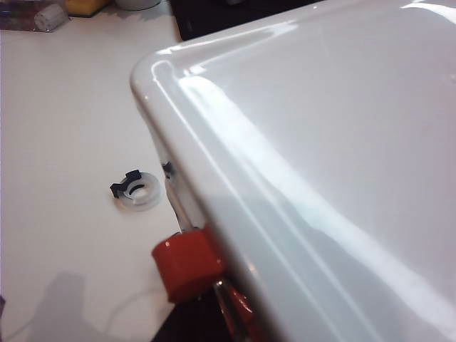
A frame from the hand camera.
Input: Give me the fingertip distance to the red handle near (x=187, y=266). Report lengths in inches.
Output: Approximately 1.8 in.
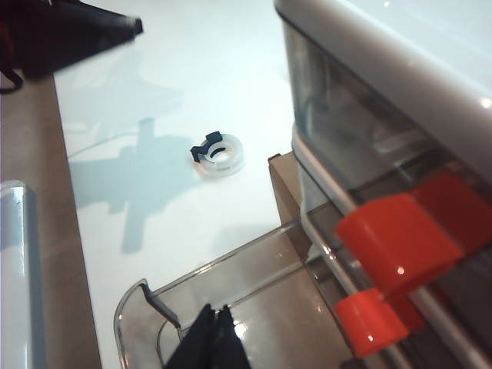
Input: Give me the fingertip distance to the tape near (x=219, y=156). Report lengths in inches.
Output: Approximately 12.0 in.
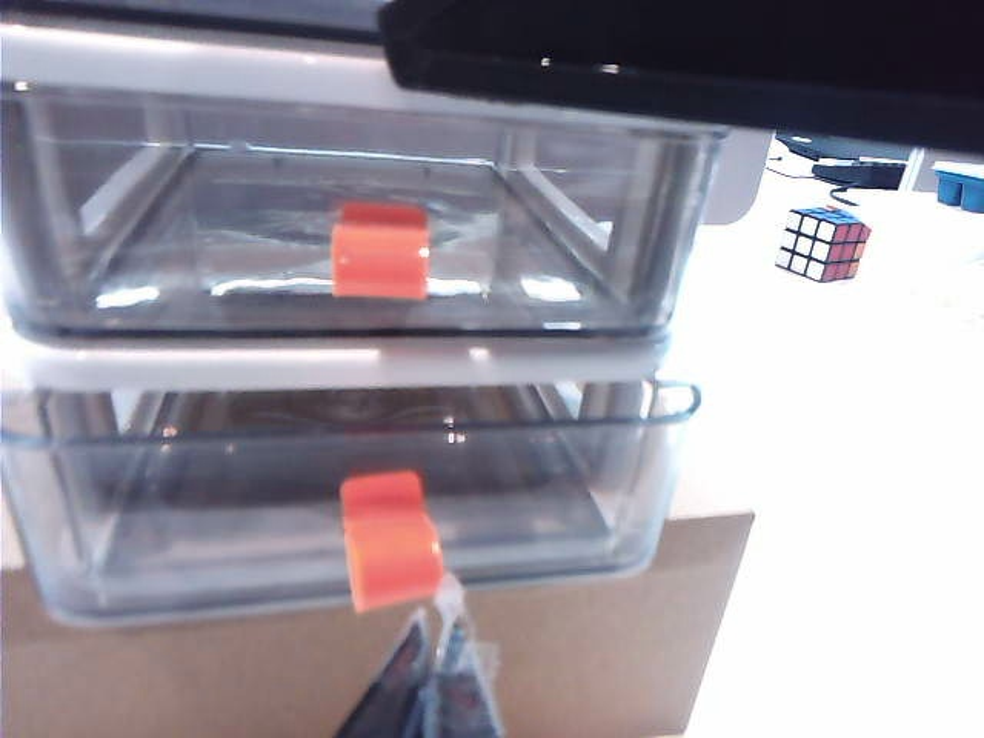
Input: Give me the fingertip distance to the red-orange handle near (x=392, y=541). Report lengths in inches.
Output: Approximately 2.5 in.
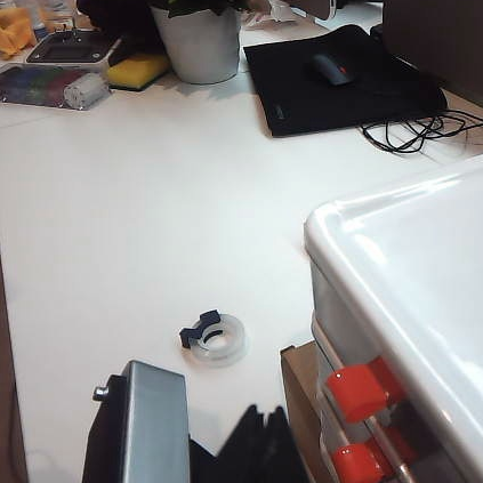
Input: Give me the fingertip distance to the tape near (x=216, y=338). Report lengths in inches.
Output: Approximately 15.6 in.
